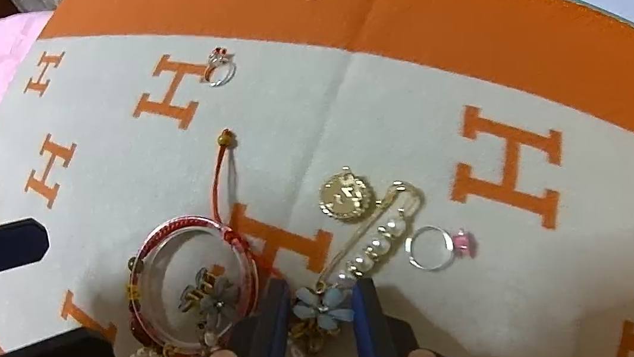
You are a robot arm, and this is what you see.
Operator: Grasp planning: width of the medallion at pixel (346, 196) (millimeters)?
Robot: 21 millimeters.
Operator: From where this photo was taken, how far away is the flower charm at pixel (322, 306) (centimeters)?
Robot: 12.9 centimeters.
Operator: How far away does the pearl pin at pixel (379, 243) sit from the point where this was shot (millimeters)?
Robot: 135 millimeters.
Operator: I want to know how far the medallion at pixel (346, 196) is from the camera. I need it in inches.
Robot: 5.6 inches.
